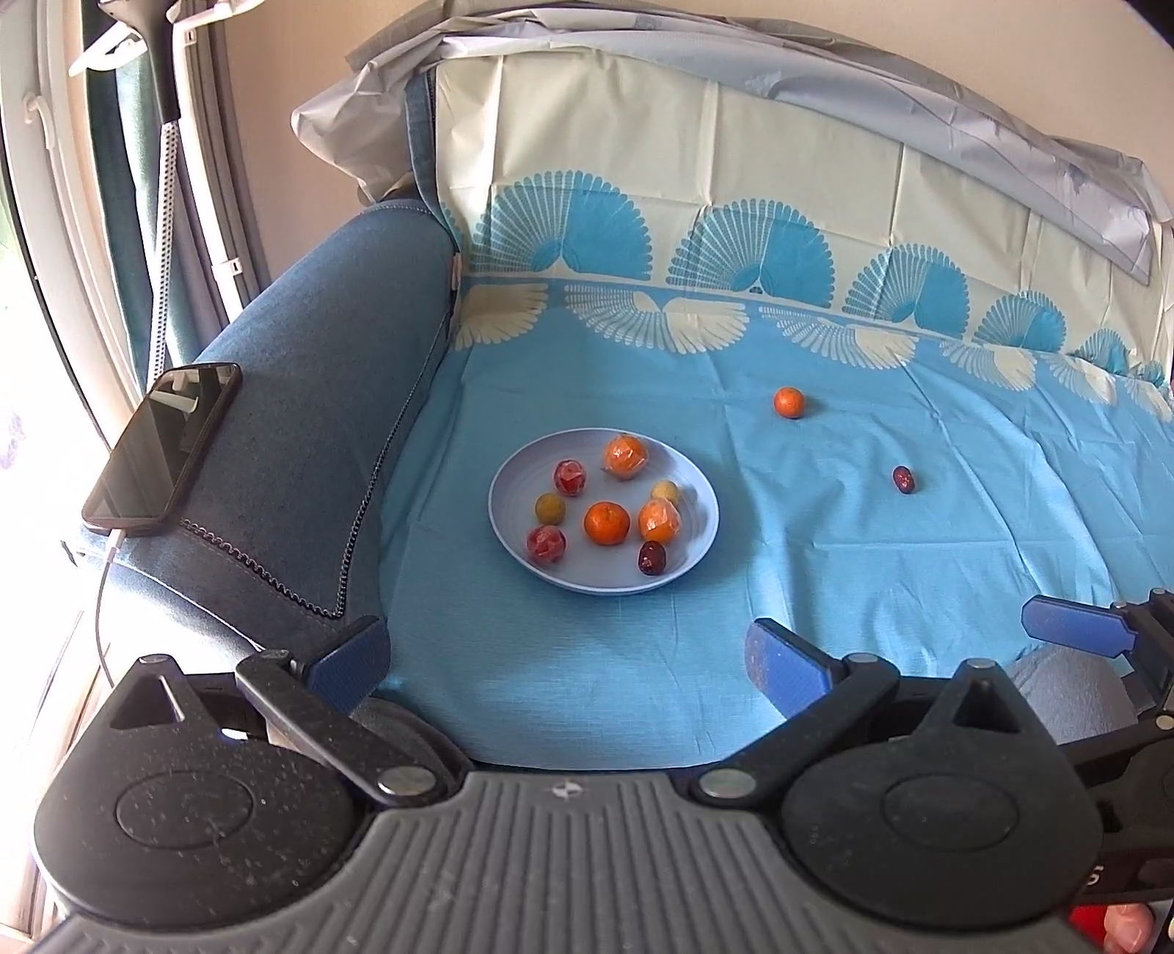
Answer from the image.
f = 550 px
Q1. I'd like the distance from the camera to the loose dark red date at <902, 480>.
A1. 20.3 in

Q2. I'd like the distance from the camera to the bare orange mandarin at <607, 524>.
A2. 17.6 in

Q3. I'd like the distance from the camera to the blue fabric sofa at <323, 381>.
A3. 15.9 in

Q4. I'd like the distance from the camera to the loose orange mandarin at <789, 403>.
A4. 23.4 in

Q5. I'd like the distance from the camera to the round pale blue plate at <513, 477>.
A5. 19.4 in

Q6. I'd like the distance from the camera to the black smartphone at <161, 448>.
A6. 11.3 in

